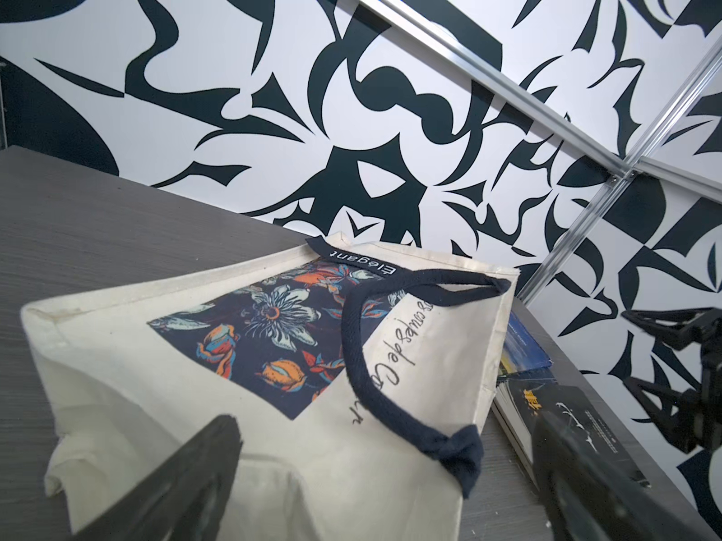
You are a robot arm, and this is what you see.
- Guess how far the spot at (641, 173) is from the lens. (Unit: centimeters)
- 72 centimeters.
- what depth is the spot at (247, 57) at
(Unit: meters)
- 0.49 meters.
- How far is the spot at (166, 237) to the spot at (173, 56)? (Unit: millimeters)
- 267 millimeters.
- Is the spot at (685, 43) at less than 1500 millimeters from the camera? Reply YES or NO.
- YES.
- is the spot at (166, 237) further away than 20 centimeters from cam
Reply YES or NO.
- YES.
